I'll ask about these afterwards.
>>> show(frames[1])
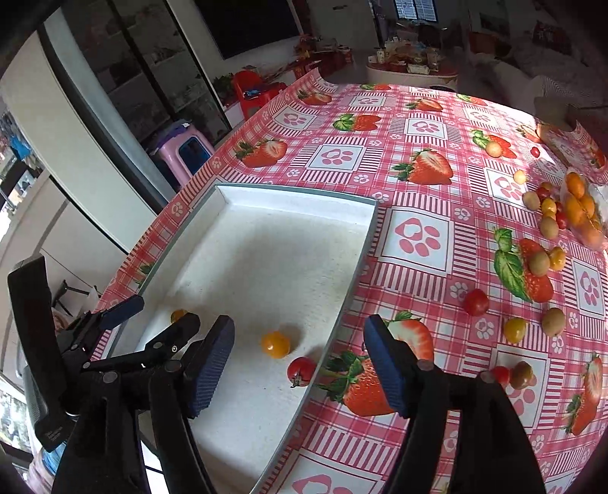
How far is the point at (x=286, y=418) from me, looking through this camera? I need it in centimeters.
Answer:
That's 14.7 centimeters.
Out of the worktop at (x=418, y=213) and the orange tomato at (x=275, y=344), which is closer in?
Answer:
It looks like the orange tomato is nearer.
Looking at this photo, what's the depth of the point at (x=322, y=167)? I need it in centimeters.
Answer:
30.2 centimeters from the camera.
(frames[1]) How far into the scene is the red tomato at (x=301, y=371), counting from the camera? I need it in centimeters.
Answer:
Approximately 14.8 centimeters.
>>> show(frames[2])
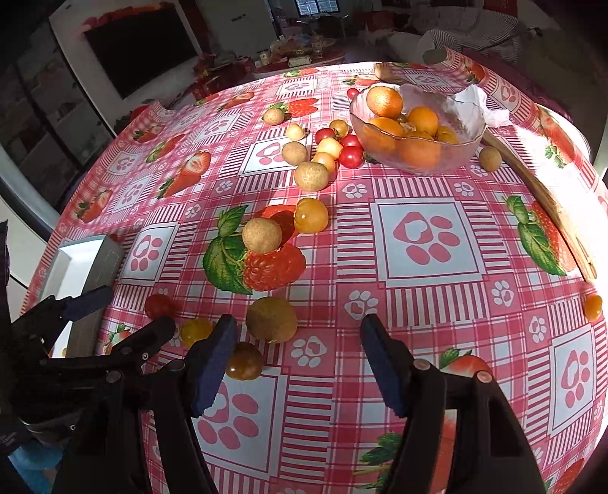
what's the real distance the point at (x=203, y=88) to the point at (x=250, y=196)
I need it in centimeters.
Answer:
About 307.6 centimeters, straight-line.
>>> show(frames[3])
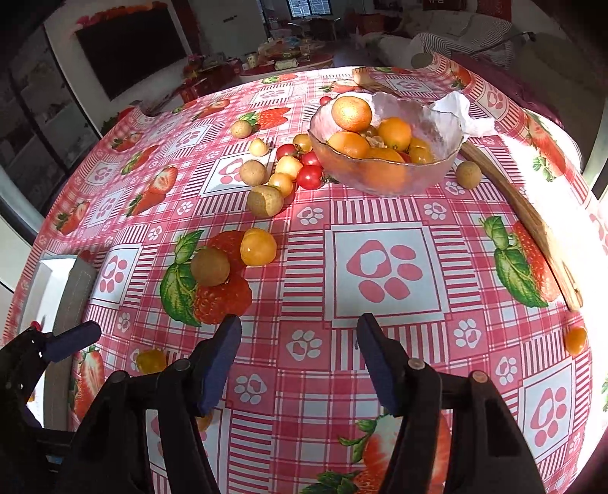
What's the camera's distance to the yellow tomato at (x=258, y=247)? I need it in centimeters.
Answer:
It's 14.3 centimeters away.
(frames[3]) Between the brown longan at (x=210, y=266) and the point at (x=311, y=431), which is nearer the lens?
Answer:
It's the point at (x=311, y=431).
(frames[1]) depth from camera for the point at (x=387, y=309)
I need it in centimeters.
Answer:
Maybe 17.7 centimeters.
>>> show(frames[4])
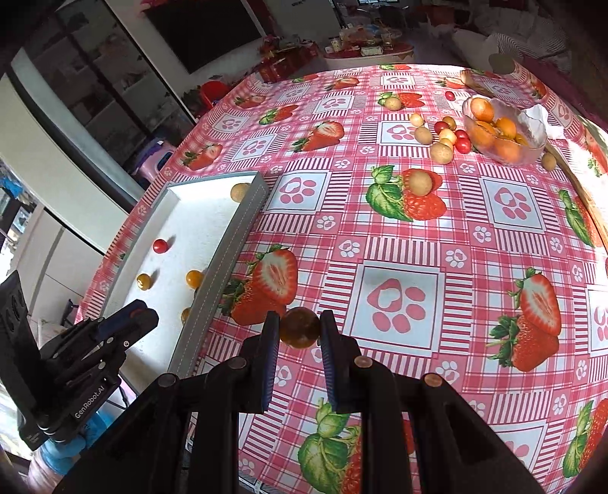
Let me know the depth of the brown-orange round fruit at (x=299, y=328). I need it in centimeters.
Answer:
Its depth is about 11.1 centimeters.
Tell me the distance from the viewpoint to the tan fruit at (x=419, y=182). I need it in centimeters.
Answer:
I'd say 19.2 centimeters.
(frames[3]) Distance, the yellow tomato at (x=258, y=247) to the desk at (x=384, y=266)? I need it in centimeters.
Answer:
Around 7.9 centimeters, point to point.
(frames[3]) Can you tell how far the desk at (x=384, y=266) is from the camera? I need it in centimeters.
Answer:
It's 14.0 centimeters away.
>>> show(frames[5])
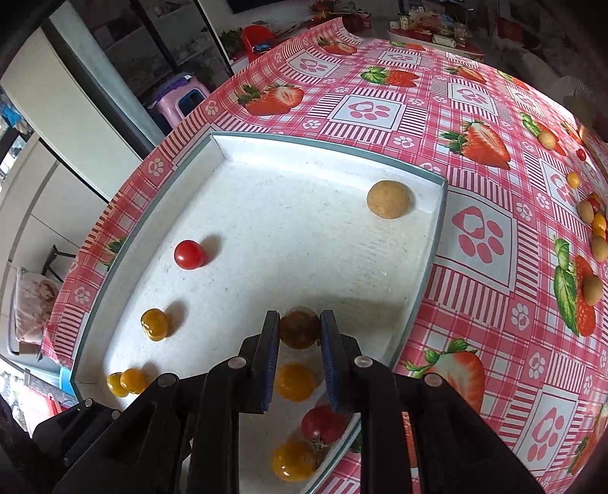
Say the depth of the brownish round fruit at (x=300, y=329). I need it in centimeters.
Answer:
11.3 centimeters.
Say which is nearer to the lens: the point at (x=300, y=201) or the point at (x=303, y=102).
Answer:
It looks like the point at (x=300, y=201) is nearer.
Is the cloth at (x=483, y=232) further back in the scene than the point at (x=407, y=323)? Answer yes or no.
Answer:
Yes.
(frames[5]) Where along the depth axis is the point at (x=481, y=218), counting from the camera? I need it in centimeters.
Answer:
Somewhere near 13.4 centimeters.
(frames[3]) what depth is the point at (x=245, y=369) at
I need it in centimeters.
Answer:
The camera is 12.3 centimeters from the point at (x=245, y=369).
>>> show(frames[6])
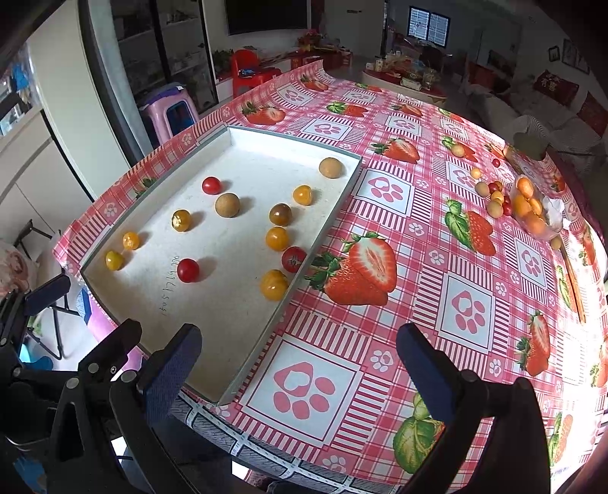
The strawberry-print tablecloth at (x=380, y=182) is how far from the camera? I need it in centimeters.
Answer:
Roughly 27.6 centimeters from the viewpoint.
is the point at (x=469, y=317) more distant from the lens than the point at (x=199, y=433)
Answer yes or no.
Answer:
Yes.
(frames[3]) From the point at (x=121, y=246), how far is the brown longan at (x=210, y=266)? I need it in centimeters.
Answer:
My estimate is 15.4 centimeters.
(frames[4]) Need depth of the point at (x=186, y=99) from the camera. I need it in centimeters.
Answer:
About 160.1 centimeters.
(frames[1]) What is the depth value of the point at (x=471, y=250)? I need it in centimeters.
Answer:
17.9 centimeters.
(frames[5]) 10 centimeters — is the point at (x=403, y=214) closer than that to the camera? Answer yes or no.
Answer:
No.
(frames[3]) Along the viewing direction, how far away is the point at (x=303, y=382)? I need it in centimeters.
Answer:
Estimated at 11.4 centimeters.
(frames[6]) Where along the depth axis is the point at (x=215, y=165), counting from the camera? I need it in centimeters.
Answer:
29.8 centimeters, roughly.
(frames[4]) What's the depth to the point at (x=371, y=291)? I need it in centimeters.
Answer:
That's 18.2 centimeters.
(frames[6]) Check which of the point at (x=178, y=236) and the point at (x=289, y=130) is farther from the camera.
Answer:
That's the point at (x=289, y=130).
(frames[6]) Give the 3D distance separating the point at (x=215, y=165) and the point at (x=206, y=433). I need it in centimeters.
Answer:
Roughly 31.7 centimeters.
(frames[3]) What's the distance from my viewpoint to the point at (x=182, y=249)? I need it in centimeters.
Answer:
Roughly 18.2 centimeters.
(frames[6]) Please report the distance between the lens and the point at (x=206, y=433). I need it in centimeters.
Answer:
The point at (x=206, y=433) sits about 13.2 centimeters away.
